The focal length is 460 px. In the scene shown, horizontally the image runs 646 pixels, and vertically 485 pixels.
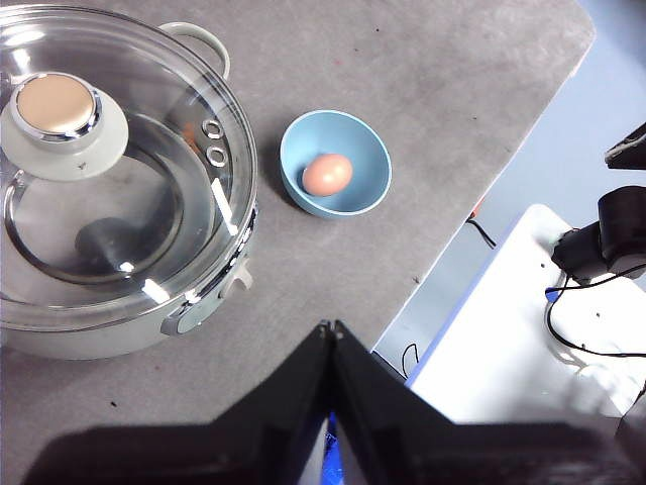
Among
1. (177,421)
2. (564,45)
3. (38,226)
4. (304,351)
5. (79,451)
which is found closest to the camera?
(79,451)

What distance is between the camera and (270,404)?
0.278 feet

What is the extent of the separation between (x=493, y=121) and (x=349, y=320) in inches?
13.71

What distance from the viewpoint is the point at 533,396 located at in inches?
19.69

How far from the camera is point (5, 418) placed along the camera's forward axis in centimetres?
36.4

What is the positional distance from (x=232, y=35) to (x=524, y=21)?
0.45 meters

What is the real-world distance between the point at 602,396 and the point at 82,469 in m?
0.60

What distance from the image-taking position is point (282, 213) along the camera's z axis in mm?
490

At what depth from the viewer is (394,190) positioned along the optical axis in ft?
1.77

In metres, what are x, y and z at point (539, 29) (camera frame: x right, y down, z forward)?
(0.321, -0.329, 0.709)

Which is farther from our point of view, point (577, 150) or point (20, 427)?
point (577, 150)

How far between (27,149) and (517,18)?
0.70m

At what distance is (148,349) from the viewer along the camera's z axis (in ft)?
1.35

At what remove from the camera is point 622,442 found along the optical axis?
0.51 metres

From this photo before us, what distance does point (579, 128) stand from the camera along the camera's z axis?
178.4cm

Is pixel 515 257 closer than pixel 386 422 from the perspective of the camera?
No

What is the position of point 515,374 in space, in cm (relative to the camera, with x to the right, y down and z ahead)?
(20.1, 14.3, 50.2)

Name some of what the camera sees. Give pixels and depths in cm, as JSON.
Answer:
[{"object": "steamer", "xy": [121, 338], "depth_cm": 32.5}, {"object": "lid", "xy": [171, 201], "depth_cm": 39.6}, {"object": "plate", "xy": [368, 152], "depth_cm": 49.9}, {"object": "egg", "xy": [328, 173], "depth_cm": 47.8}]
